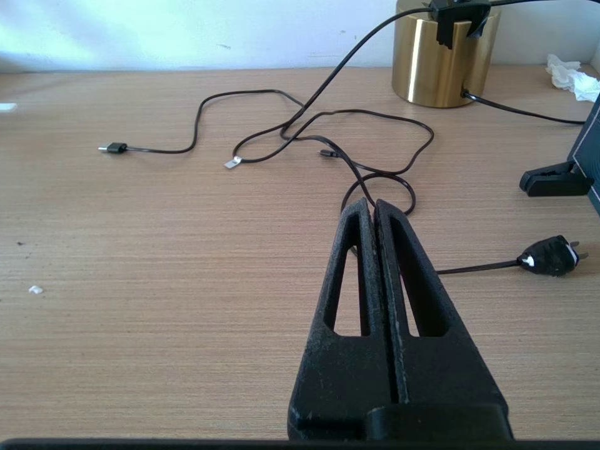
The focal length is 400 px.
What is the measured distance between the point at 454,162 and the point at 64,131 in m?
0.457

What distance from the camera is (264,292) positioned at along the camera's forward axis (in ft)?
1.064

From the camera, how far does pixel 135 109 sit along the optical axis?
529 millimetres

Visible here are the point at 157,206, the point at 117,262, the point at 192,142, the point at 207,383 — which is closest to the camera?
the point at 207,383

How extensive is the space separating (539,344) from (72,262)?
383mm

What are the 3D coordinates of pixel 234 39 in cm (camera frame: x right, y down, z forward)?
(-8.7, -25.4, 55.9)

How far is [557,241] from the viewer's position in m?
0.309

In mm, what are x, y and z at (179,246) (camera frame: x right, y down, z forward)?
(-105, 19, 367)

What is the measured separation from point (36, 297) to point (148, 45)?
0.384 metres

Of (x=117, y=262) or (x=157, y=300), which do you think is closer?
(x=157, y=300)

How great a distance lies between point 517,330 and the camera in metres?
0.281

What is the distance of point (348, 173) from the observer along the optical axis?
0.413m

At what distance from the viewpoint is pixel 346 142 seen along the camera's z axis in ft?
1.471

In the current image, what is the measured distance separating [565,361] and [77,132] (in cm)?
55.0

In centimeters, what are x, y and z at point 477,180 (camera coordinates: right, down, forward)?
(18.0, -4.5, 39.0)

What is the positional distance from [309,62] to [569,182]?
0.375 meters

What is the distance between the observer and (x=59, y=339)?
1.031 feet

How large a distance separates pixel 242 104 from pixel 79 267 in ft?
0.896

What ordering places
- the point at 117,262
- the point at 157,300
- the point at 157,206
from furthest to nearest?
the point at 157,206
the point at 117,262
the point at 157,300

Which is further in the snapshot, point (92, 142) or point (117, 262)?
point (92, 142)

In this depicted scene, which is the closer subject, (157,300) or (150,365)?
(150,365)

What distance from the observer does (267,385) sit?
0.273 meters

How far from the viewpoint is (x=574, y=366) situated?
0.848ft
